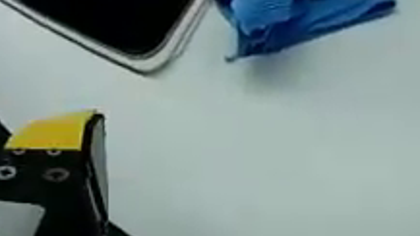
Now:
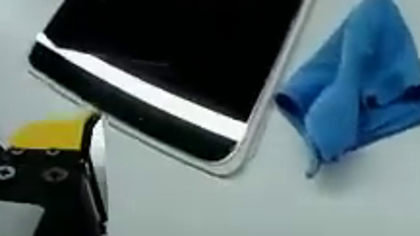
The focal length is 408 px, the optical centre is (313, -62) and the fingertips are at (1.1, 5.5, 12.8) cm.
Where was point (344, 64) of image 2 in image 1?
out of view
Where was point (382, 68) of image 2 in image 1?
out of view
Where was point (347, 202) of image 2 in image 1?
[276, 99]
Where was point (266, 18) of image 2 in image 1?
out of view
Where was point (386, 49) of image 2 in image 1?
out of view
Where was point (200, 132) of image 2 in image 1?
[131, 29]
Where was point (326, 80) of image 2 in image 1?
out of view
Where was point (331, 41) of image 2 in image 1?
out of view
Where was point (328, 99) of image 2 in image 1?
out of view
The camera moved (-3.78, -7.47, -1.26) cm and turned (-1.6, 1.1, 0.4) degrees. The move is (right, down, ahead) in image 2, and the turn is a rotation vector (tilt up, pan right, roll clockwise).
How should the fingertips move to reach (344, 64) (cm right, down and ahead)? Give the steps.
In image 1: out of view, so can't triangulate
Depth by eye: about 22.7 cm
Right of the camera: about 1.8 cm
Down from the camera: about 7.3 cm
From the fingertips = (right, down, depth) - fingertips = (1.8, 7.3, 22.7) - (1.1, 5.5, 12.8) = (0.7, 1.8, 9.9) cm
Between the fingers? no
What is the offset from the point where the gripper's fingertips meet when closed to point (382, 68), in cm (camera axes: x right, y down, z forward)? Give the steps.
In image 1: out of view, so can't triangulate
Depth by eye: about 23.8 cm
Right of the camera: about 4.2 cm
Down from the camera: about 8.0 cm
From the fingertips = (right, down, depth) - fingertips = (4.2, 8.0, 23.8) - (1.1, 5.5, 12.8) = (3.1, 2.5, 11.0) cm
Between the fingers? no
